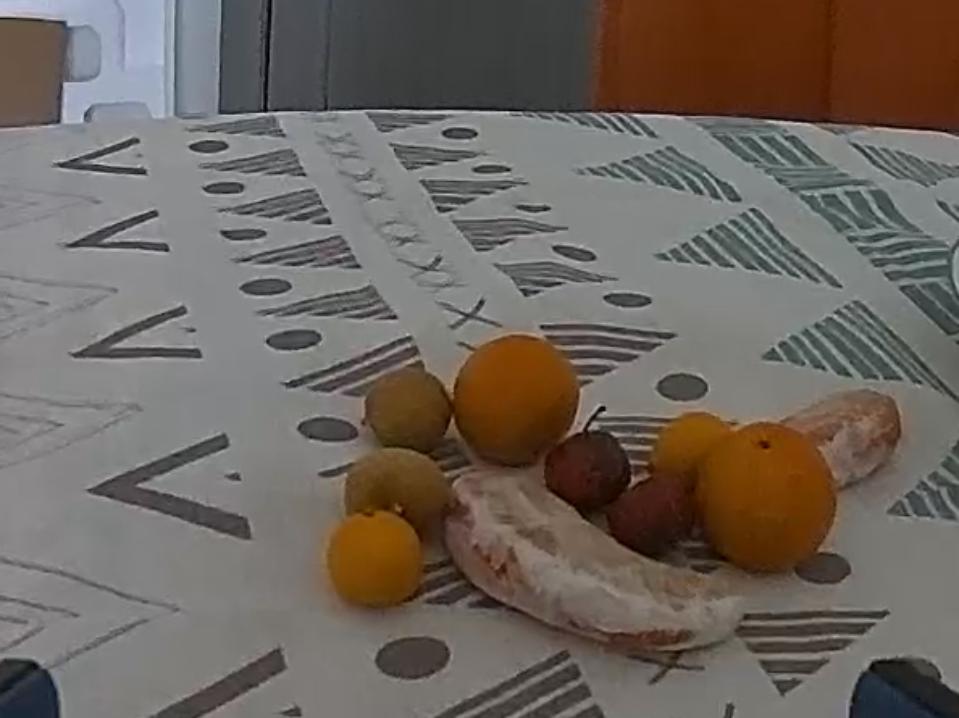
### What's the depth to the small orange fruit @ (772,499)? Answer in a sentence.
The image puts the small orange fruit @ (772,499) at a depth of 322 mm.

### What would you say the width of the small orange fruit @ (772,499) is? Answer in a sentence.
A grasp on the small orange fruit @ (772,499) requires a jaw opening of about 39 mm.

